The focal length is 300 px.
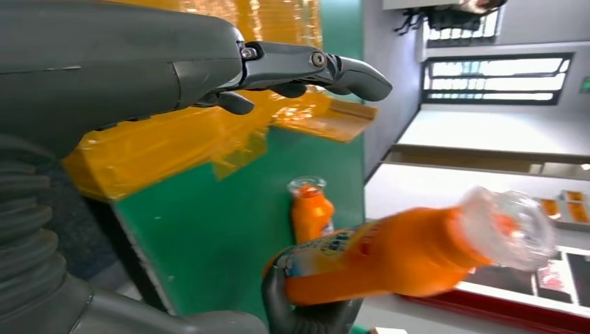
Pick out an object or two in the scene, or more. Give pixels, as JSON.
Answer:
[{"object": "held bottle", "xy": [389, 253]}]

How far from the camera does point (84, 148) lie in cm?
25.4
